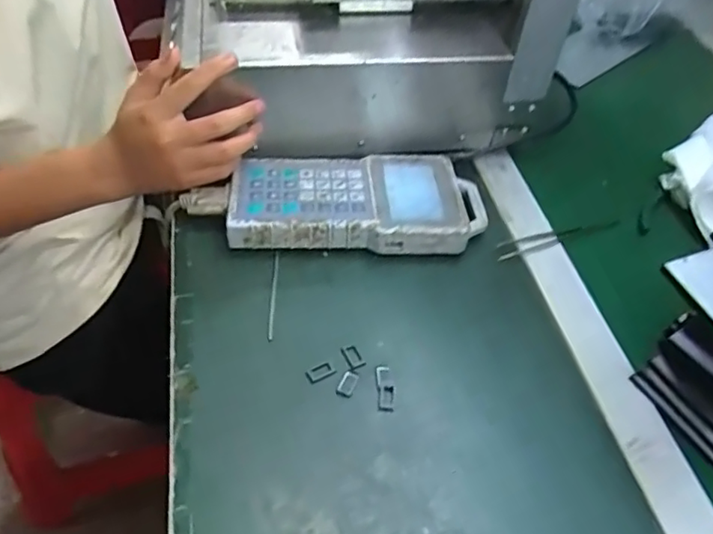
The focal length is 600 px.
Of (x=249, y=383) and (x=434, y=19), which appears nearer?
(x=249, y=383)

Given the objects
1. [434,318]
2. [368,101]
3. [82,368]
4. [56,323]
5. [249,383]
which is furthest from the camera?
[82,368]

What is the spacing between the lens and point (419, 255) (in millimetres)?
518

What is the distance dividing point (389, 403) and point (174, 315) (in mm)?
178

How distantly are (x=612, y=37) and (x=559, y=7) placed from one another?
0.39m

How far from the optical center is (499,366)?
0.45 m

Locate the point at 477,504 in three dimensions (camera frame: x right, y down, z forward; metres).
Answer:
(0.077, 0.152, 0.387)

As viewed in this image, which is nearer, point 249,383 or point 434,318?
point 249,383

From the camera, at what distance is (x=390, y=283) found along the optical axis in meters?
0.50

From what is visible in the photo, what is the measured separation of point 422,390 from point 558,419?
0.324ft

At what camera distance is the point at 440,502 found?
0.39 m

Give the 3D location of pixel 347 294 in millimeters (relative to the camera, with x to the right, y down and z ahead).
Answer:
(-7, 22, 493)

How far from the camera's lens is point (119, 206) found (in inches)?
27.39

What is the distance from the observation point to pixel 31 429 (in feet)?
2.92

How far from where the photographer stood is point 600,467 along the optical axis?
0.41 metres

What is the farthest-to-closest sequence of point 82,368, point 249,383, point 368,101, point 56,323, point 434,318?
1. point 82,368
2. point 56,323
3. point 368,101
4. point 434,318
5. point 249,383

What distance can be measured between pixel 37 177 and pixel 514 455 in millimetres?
453

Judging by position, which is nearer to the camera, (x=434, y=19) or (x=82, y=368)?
(x=434, y=19)

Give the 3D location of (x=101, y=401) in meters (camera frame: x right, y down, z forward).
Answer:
(-0.300, 0.158, 0.703)

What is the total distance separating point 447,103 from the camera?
562 mm

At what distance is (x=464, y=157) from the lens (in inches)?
23.62

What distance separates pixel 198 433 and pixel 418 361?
16.5 centimetres

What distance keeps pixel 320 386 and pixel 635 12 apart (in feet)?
2.26
